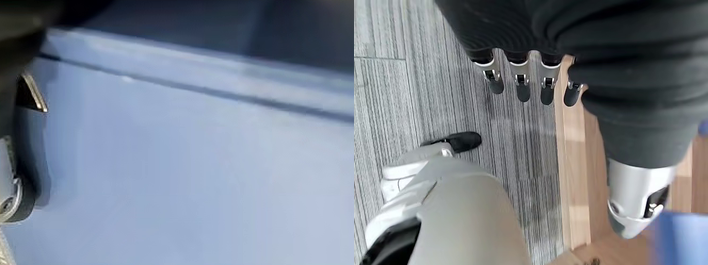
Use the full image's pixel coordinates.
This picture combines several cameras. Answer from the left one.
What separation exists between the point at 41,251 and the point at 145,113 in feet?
0.231

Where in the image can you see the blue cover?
(221, 227)

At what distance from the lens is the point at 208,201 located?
8.1 cm

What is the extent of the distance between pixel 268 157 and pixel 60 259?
7.8 centimetres

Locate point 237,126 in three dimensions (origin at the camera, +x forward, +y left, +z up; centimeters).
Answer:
(7.2, -1.2, 0.1)

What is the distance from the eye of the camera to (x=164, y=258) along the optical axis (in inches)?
3.68

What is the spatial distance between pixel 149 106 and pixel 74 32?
2.4 centimetres

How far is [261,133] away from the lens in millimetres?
72

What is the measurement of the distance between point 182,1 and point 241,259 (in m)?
0.065

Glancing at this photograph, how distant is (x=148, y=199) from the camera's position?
8.7cm

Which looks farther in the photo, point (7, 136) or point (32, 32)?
point (7, 136)

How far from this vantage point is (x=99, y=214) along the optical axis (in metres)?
0.096

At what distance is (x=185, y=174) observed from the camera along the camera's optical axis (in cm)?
8.0

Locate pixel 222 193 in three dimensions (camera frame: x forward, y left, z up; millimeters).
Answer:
(79, -10, -14)

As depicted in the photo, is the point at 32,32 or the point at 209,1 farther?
the point at 209,1

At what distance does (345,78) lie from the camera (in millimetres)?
68

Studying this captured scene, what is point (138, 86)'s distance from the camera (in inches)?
2.86
